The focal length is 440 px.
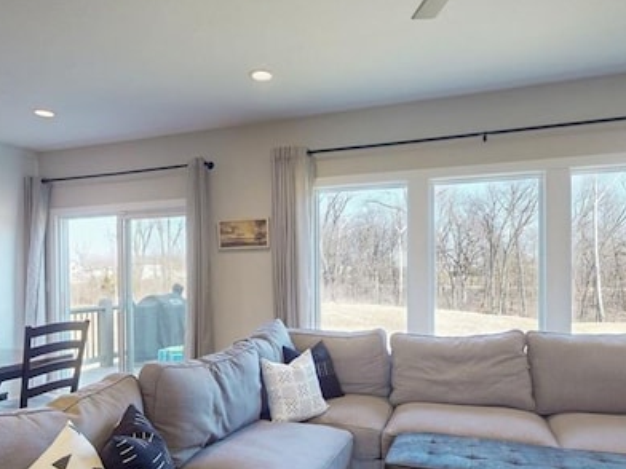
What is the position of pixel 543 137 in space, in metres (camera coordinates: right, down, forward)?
(1.68, -0.69, 3.28)

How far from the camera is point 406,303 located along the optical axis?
3552mm

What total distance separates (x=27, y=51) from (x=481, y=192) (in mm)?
3151

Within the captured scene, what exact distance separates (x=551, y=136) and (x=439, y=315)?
60.6 inches

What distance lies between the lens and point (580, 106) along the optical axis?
126 inches

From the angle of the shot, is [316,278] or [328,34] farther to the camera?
[316,278]

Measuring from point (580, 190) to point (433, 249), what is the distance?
112 centimetres

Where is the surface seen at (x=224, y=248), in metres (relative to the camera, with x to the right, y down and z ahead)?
(-0.81, 0.14, 4.10)

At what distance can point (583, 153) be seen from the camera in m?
3.18

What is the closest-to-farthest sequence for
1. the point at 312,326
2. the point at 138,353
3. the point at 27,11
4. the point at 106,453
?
the point at 106,453 → the point at 27,11 → the point at 312,326 → the point at 138,353

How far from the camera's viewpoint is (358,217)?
3795mm

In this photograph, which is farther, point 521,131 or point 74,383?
point 521,131

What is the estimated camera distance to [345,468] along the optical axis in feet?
7.13

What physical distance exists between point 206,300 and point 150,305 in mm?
845

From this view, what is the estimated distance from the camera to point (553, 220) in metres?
3.23

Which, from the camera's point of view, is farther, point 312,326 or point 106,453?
point 312,326

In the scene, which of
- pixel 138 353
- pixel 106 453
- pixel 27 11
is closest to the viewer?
pixel 106 453

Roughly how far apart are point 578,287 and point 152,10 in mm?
3219

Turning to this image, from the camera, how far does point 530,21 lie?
2461 mm

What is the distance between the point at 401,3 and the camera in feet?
7.51

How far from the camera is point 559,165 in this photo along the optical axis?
10.6ft

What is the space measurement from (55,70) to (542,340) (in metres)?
3.54

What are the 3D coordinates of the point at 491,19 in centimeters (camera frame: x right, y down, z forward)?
(94, -112, 245)
